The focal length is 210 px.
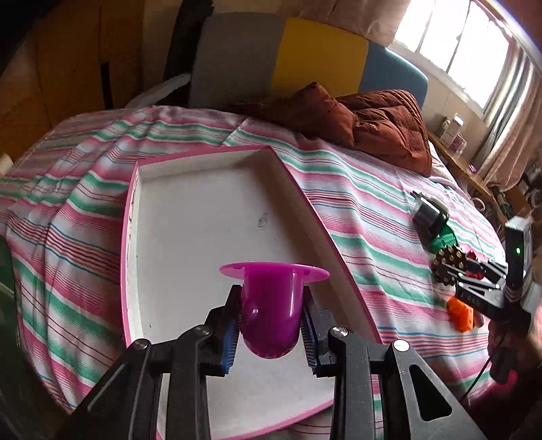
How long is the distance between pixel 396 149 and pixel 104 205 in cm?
55.9

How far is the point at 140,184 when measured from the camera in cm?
22.4

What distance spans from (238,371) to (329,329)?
0.101 metres

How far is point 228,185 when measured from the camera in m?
0.252

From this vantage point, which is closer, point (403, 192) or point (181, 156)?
point (181, 156)

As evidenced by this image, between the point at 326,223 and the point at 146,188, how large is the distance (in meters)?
0.231

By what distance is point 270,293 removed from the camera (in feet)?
0.281

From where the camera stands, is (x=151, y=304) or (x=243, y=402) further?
(x=151, y=304)

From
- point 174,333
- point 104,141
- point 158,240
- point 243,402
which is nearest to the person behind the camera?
point 243,402

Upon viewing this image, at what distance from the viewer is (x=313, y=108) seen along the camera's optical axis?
334 millimetres

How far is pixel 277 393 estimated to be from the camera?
131 mm

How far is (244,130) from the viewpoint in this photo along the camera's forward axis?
0.345 metres

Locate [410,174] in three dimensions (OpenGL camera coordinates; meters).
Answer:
(0.354, 0.155, -0.417)

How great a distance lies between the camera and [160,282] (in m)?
0.167

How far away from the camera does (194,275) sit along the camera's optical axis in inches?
7.03

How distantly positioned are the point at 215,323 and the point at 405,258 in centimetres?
27.3

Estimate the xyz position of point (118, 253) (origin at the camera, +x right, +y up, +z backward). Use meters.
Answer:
(-0.160, -0.018, -0.178)

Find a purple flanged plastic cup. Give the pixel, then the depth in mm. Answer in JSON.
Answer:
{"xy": [271, 304], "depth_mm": 86}

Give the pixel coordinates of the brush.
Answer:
(449, 263)
